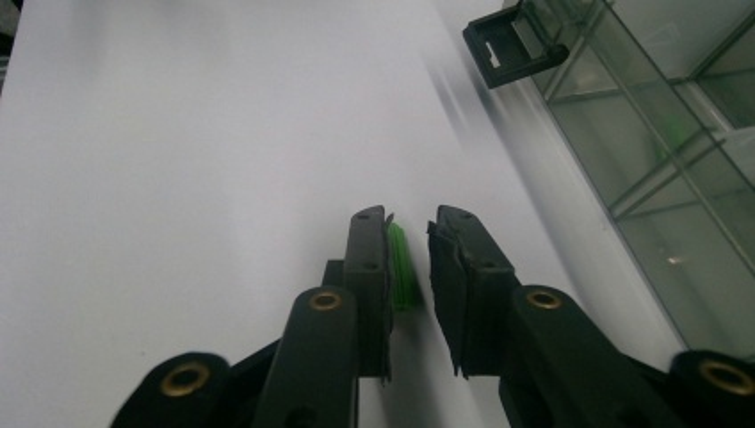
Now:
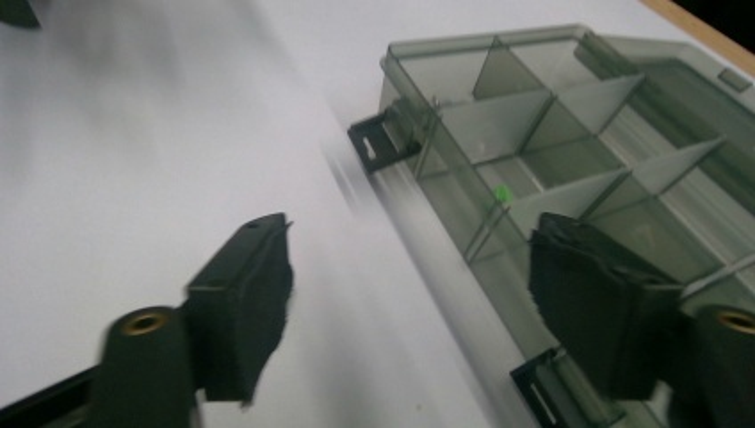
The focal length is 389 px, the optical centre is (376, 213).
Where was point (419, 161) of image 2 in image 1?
[557, 76]
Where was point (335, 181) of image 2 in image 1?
[439, 98]
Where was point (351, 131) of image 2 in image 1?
[469, 30]
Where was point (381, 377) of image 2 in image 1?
hidden
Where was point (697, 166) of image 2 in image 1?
out of view
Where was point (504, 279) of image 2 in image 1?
[683, 246]
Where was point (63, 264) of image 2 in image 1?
[124, 172]
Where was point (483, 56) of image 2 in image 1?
out of view
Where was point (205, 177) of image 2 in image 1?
[283, 84]
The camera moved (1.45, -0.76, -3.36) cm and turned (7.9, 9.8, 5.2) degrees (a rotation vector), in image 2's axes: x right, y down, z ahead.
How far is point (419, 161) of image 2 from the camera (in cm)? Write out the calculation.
Match in image 1: (557, 76)
Lens distortion: small
Without the rotation = (557, 76) rotated by (-7.9, -9.8, -5.2) degrees = (467, 129)
Shift in x = 467 - 419 = 48 px
Pixels from centre = 467 - 376 = 91 px
Depth = (focal length * move right - pixels from centre * move ahead) / shift = (389 * 1.45 - 91 * (-3.36)) / 48 = (564.05 - (-305.76)) / 48 = 869.81 / 48 = 18.1 cm
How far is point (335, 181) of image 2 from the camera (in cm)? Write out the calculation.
Match in image 1: (439, 98)
Lens distortion: small
Without the rotation = (439, 98) rotated by (-7.9, -9.8, -5.2) degrees = (363, 153)
Shift in x = 363 - 335 = 28 px
Pixels from centre = 363 - 376 = -13 px
Depth = (focal length * move right - pixels from centre * move ahead) / shift = (389 * 1.45 - (-13) * (-3.36)) / 28 = (564.05 - 43.68) / 28 = 520.37 / 28 = 18.6 cm
